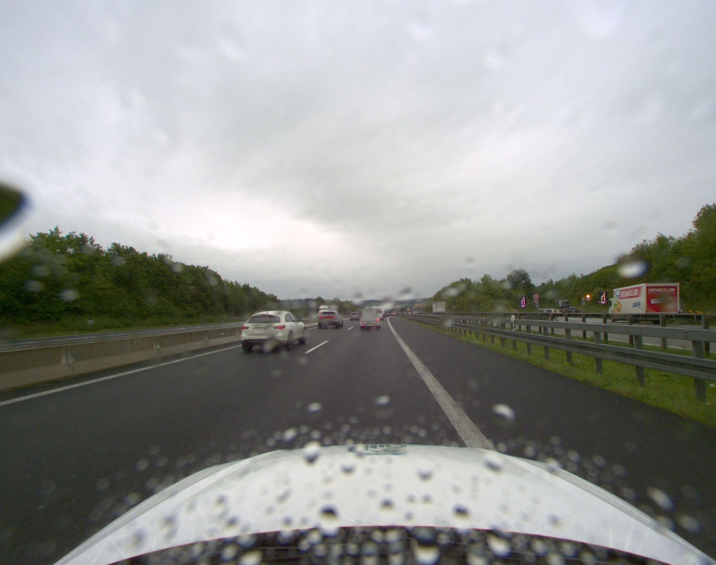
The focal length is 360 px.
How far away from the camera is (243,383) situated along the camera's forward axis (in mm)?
7734

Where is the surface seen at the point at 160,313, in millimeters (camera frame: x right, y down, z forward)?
(-31747, 5051, 58781)

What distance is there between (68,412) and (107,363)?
17.0 ft

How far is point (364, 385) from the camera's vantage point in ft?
23.6

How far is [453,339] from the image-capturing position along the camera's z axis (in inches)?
714

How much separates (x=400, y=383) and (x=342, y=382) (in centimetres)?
125

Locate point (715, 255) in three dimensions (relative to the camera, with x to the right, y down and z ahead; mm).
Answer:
(40739, -3037, 39178)

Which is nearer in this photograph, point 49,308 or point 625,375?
point 625,375

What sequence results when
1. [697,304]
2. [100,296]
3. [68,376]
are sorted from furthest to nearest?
[100,296] → [697,304] → [68,376]

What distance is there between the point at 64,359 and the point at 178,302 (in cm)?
6286

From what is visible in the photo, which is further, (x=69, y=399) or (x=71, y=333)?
(x=71, y=333)

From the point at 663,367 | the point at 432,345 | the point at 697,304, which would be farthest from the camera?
the point at 697,304

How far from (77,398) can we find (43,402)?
47 centimetres

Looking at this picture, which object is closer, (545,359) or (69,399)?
(69,399)

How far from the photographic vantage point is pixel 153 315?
5704 centimetres

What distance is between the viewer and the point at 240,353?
44.9 feet

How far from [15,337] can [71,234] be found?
2293 centimetres

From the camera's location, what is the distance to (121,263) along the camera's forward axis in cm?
5298

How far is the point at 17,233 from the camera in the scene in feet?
134

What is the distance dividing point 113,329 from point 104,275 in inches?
354

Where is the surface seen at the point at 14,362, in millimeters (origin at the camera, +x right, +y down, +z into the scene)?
(-7285, 1706, 7806)

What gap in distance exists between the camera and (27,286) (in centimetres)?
3630

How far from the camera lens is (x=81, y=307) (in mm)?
42722
